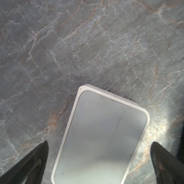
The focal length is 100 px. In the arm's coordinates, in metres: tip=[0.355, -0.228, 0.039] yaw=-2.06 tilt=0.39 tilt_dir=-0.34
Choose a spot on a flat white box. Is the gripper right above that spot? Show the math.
Flat white box: pixel (106, 114)
Going straight down, the gripper lands at: (96, 146)
Offset right in the image ~ 0.010 m
Offset up in the image ~ 0.030 m
Image right, in the arm's axes = (cos(yaw), sin(yaw)) = (cos(-2.06), sin(-2.06)) = (-0.470, -0.883)
Image up, in the arm's axes = (-sin(yaw), cos(yaw)) = (0.883, -0.470)
Move = offset right * image right + offset up * image up = 0.010 * (-0.470, -0.883) + 0.030 * (0.883, -0.470) = (0.022, -0.023) m
Goal = tip + move = (0.355, -0.228) + (0.022, -0.023) = (0.377, -0.251) m
Distance to move = sqrt(0.022**2 + (-0.023)**2) = 0.032 m
Lined up (within 0.02 m)? 0.032 >= 0.02, so no
